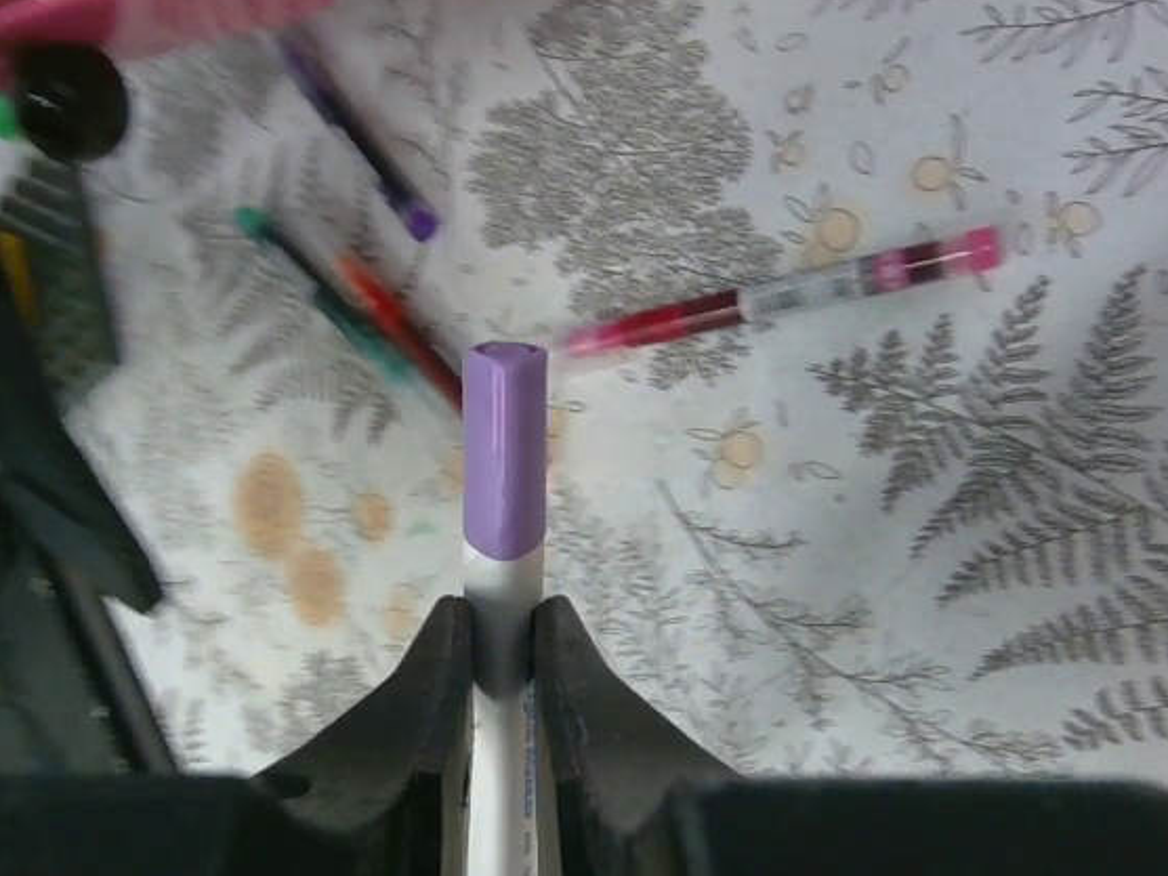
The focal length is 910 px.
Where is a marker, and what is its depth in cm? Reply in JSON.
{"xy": [937, 261], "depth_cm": 20.7}
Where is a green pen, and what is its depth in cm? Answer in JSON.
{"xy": [257, 225], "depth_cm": 35.2}
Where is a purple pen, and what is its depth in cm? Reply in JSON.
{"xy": [301, 53], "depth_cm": 34.2}
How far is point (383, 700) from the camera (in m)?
0.098
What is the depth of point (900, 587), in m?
0.219
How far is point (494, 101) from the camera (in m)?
0.290
